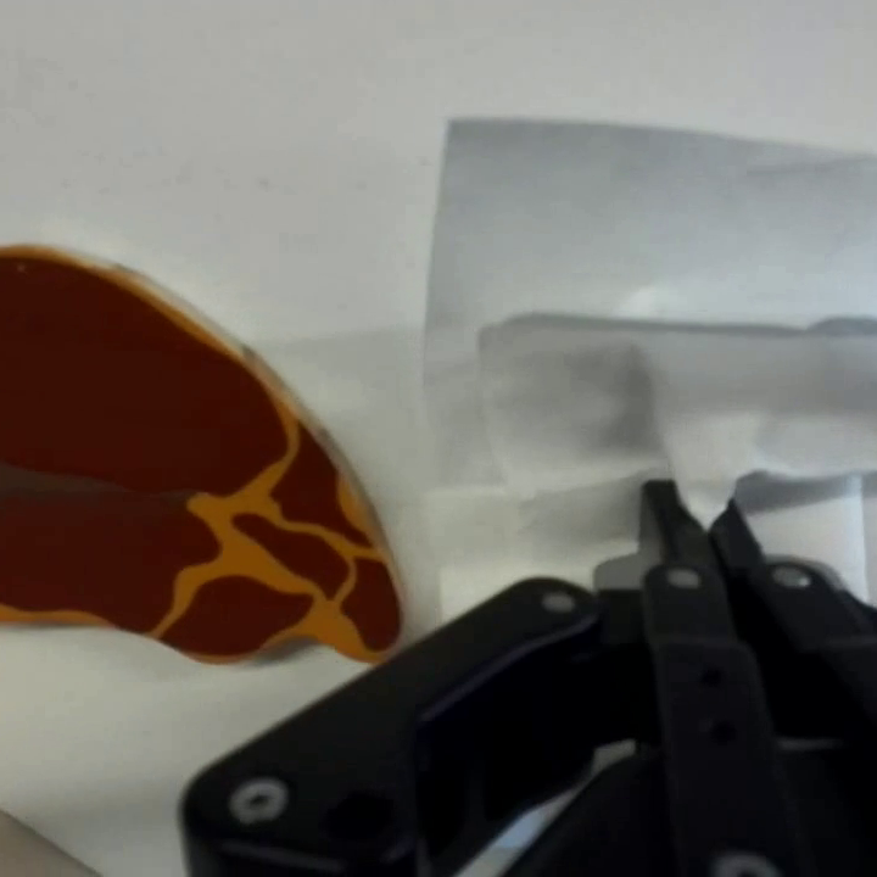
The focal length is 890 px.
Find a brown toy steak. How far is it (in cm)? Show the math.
Pixel: (152, 509)
Endpoints: (145, 634), (196, 319)
Size in the image = sqrt((196 - 145)^2 + (634 - 319)^2) = 319 px
Actual size: about 5.6 cm
Distance = focal length * actual size / size in the image = 890 * 5.6 / 319 = 15.6 cm
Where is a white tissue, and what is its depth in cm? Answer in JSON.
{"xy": [732, 308], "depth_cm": 15.9}
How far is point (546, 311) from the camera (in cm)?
16.0
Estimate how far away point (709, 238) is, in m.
0.158
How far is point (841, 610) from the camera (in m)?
0.120
